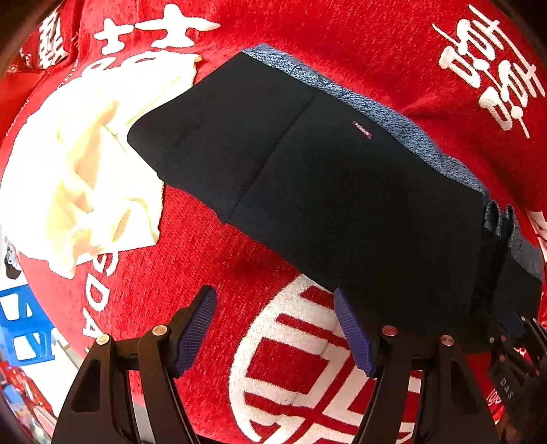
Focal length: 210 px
Find the distance between the surface at (225, 237) and the black pants @ (342, 191). Answer in cm. Roughly is fine. Digits only. 10
Quick one: depth of the red cloth @ (205, 260), in cm? Roughly is fine. Digits only. 17
What distance is the surface at (137, 279) from the camera at, in cm? Roughly is fine. Digits only. 16
Judge whether the surface at (450, 240) lies more than 38cm away from the camera. No.
If I drew a straight line from the surface at (137, 279) to the red cloth @ (205, 260), how long would it be, in cm? Roughly is fine. Digits only. 7
Determine whether the surface at (225, 237) is positioned at a distance of less than 41cm from the camera. Yes.
What's the distance to the black pants @ (342, 191) from the camera position, in cm? Roughly is fine. Digits only. 17
